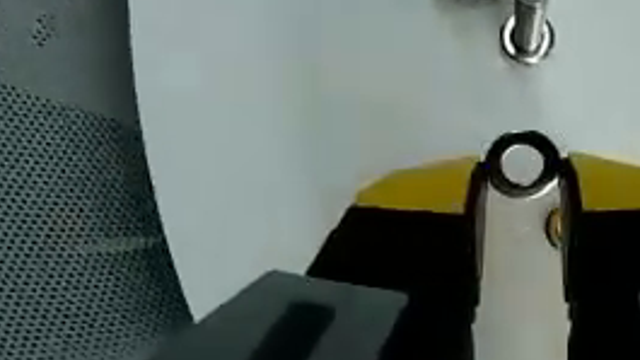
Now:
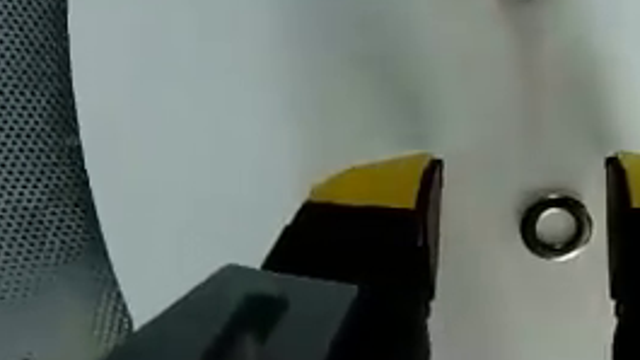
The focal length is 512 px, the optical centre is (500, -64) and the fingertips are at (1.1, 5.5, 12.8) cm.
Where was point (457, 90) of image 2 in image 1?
[485, 138]
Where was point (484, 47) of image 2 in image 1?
[500, 106]
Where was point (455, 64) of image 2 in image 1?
[480, 118]
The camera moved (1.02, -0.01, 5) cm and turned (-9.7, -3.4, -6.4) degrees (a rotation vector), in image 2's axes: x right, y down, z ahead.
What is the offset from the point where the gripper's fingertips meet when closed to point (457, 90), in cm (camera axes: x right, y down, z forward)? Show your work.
Match in image 1: (485, 138)
Lens distortion: too large to triangulate
Estimated depth ≈ 13.5 cm
Right of the camera ≈ -1.2 cm
Down from the camera ≈ 4.2 cm
Offset = (right, down, depth) − fingertips = (-1.2, 4.2, 13.5) − (1.1, 5.5, 12.8) = (-2.3, -1.3, 0.7) cm
Would closing now pinch that exact spot? maybe
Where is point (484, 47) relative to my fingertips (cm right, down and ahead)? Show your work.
Match in image 1: (500, 106)
Lens distortion: too large to triangulate
Estimated depth ≈ 13.7 cm
Right of the camera = (x − centre x) × depth / focal length = (484 − 500) × 13.7 / 512 = -0.4 cm
Down from the camera = (y − centre y) × depth / focal length = (47 − (-64)) × 13.7 / 512 = 3.0 cm
Offset = (right, down, depth) − fingertips = (-0.4, 3.0, 13.7) − (1.1, 5.5, 12.8) = (-1.5, -2.5, 0.9) cm
Would closing now pinch that exact spot? no
